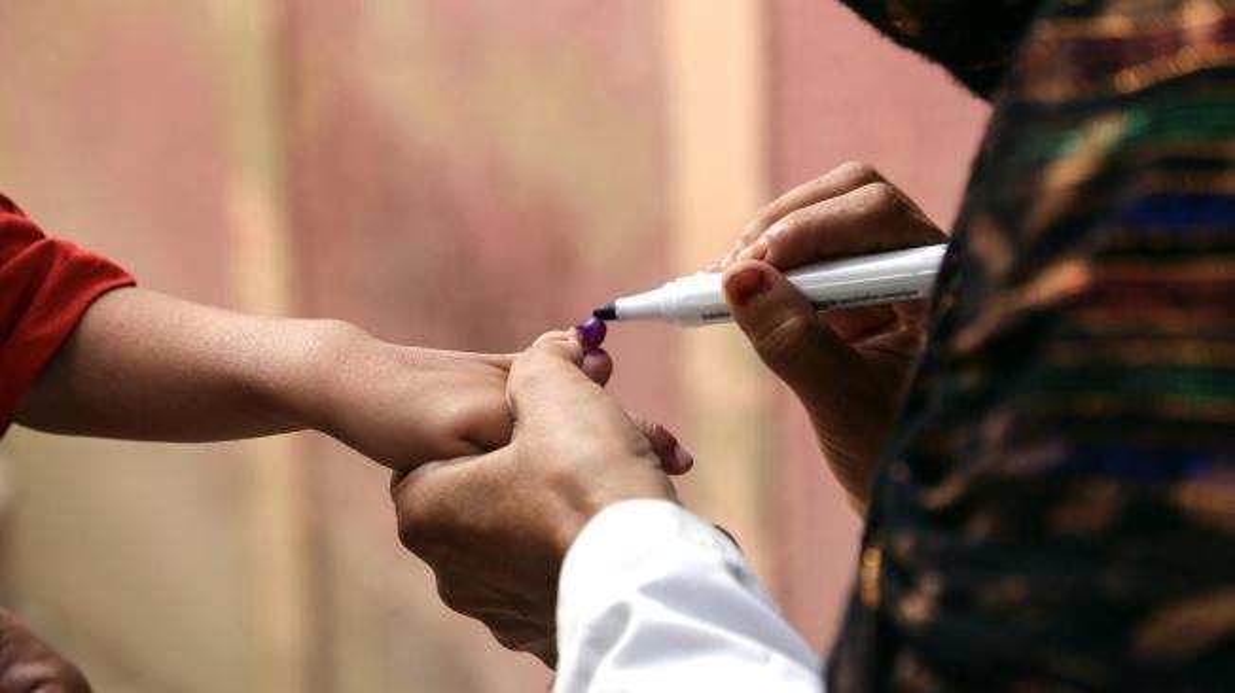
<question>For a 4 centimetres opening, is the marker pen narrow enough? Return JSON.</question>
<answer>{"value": true}</answer>
